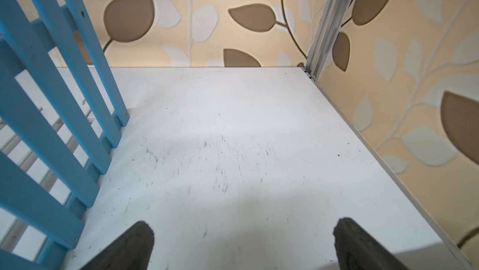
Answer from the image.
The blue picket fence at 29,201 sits 0.149 metres from the gripper's fingertips.
